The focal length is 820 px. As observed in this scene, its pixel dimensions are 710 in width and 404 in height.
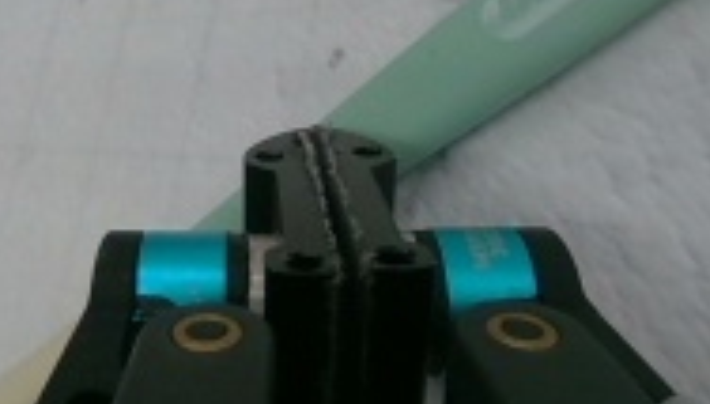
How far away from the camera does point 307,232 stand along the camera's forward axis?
0.079 meters

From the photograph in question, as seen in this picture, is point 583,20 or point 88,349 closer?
point 88,349

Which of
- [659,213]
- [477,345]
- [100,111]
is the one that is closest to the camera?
[477,345]

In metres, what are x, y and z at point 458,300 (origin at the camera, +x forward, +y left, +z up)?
(0.076, -0.009, -0.009)

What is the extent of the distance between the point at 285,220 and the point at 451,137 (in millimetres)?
30

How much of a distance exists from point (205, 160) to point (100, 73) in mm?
32

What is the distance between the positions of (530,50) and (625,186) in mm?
19

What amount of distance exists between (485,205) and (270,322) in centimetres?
3.8

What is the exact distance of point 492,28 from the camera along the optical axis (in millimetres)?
104

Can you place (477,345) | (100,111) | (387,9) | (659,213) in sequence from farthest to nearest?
(100,111) > (387,9) > (659,213) > (477,345)

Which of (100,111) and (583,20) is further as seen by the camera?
(100,111)

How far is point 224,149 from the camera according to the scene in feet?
0.404

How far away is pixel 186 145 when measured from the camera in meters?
0.127

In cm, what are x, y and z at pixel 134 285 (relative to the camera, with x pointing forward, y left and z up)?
(7.7, 2.1, -0.8)

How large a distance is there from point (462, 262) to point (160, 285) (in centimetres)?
2.8

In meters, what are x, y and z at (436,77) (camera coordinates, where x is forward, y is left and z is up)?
(0.104, -0.010, 0.016)

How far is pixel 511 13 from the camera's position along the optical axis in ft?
0.339

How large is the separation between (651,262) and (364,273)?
3.7 centimetres

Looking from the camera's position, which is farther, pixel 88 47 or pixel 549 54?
pixel 88 47

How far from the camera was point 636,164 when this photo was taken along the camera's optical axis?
0.316 feet

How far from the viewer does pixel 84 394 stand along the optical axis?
6.9cm

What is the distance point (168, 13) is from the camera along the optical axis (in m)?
0.136

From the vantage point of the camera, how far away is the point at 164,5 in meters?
0.137
